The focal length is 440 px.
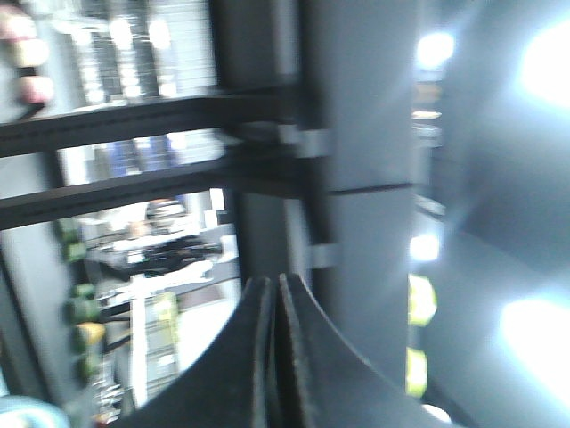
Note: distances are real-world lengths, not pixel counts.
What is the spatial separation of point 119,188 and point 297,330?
822 millimetres

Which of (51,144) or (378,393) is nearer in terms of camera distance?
(378,393)

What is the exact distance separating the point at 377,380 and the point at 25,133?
33.52 inches

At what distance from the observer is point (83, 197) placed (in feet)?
2.731

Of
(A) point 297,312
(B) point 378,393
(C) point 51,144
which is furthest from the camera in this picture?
(C) point 51,144

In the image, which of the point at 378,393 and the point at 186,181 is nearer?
the point at 378,393

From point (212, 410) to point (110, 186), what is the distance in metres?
0.818

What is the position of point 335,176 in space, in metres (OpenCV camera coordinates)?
(0.062, -0.019, 0.445)

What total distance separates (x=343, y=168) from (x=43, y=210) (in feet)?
2.040

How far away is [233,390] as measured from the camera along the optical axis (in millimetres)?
66

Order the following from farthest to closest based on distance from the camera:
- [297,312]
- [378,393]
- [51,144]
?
[51,144]
[297,312]
[378,393]

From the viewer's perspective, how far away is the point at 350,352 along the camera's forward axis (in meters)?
0.076

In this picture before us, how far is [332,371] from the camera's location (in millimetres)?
68

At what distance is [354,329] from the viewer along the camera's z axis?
19.51 inches

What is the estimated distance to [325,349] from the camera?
75 millimetres

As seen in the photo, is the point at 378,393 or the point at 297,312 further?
the point at 297,312

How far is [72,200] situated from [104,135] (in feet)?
0.440

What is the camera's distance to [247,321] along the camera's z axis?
0.087 m

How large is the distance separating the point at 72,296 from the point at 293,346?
1715 millimetres

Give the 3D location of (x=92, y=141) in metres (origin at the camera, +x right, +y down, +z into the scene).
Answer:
(-0.338, -0.100, 0.820)

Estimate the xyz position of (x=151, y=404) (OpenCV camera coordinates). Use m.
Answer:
(-0.017, 0.030, 0.063)

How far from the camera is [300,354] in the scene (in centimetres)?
7.4

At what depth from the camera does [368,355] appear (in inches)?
19.78
